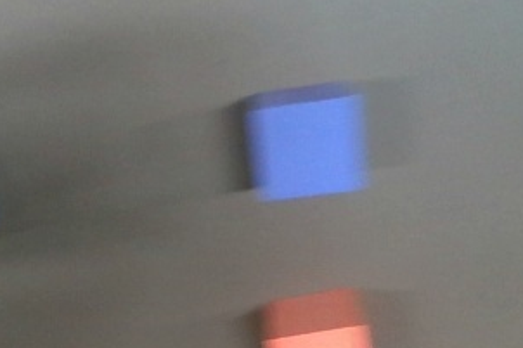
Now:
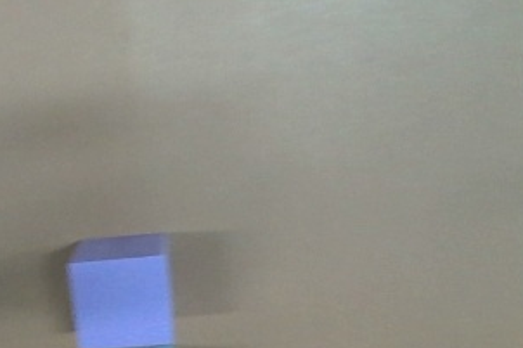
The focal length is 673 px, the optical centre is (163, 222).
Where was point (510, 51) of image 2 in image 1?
out of view
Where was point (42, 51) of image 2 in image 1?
out of view
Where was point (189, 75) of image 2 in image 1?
out of view
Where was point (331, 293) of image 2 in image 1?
out of view
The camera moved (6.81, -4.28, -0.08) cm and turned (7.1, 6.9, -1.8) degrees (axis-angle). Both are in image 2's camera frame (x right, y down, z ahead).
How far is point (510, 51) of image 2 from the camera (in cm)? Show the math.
In image 1: out of view, so can't triangulate
Depth by eye ≈ 43.8 cm
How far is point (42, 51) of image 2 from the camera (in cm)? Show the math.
In image 1: out of view, so can't triangulate
Depth by eye ≈ 44.7 cm
